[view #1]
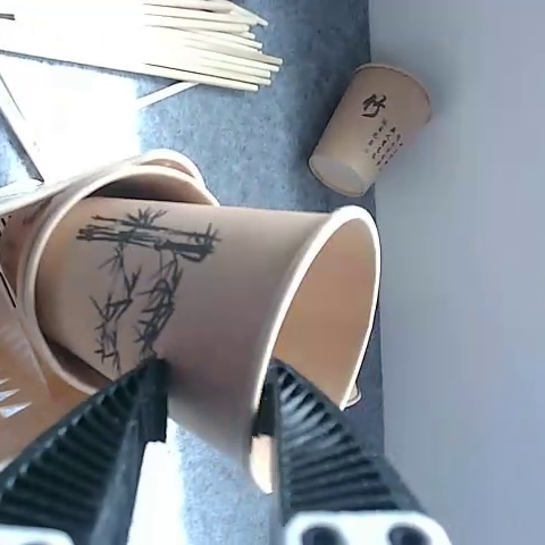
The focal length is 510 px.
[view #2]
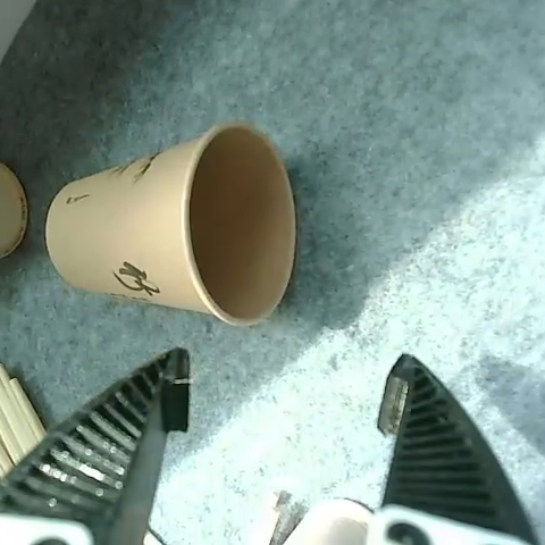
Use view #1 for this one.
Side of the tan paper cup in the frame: right.
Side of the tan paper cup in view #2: left.
